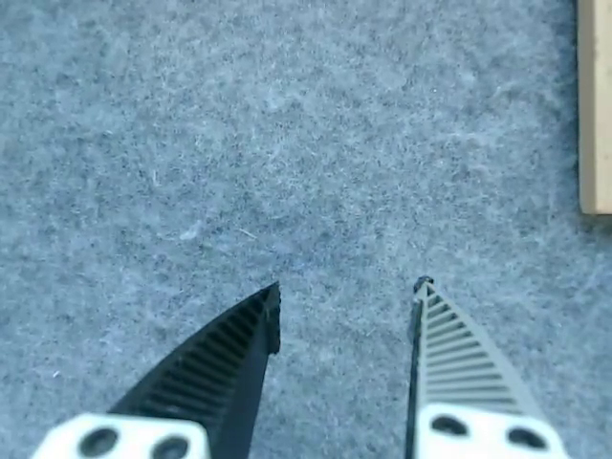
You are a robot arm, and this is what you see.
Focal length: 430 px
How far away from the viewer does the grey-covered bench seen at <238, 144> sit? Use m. Somewhere near 0.149 meters.
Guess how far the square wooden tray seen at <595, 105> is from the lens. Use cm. I'd estimate 12.8 centimeters.
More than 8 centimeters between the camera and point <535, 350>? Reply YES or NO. YES.
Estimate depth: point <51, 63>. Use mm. Estimated at 156 millimeters.
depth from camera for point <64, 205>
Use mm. I'd estimate 157 millimeters.
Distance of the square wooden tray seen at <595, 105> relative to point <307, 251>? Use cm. approx 9.8 centimeters
